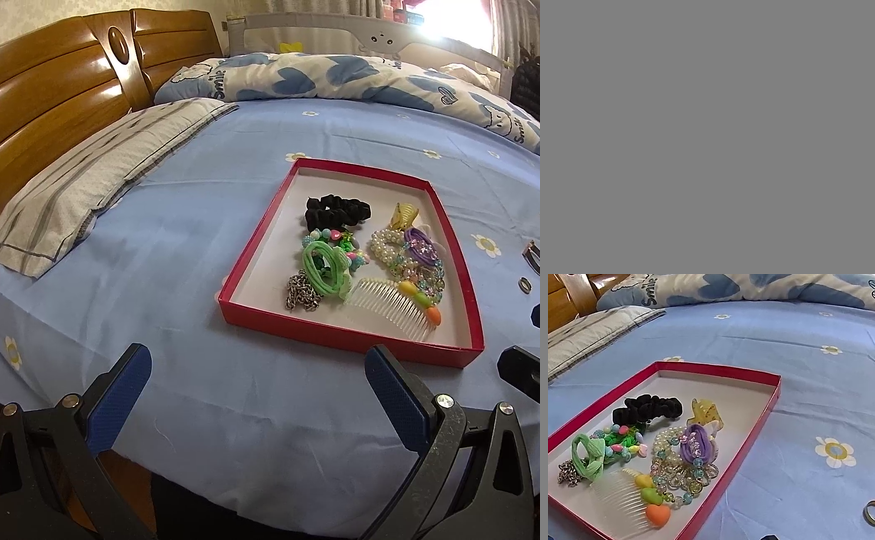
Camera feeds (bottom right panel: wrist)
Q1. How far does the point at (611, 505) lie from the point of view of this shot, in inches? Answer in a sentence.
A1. From where the picture was taken, the point at (611, 505) is about 7.7 in away.

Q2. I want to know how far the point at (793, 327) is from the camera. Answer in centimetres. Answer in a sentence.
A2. Looking through the camera, the point at (793, 327) is about 58.4 cm away.

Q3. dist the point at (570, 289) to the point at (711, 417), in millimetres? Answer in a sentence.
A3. The point at (711, 417) lies at a distance from the point at (570, 289) of about 1068 mm.

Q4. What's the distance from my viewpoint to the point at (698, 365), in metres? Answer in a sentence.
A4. The point at (698, 365) appears at a camera distance of 0.395 m.

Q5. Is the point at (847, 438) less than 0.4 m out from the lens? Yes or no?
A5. yes

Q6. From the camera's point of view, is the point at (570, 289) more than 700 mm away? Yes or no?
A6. yes

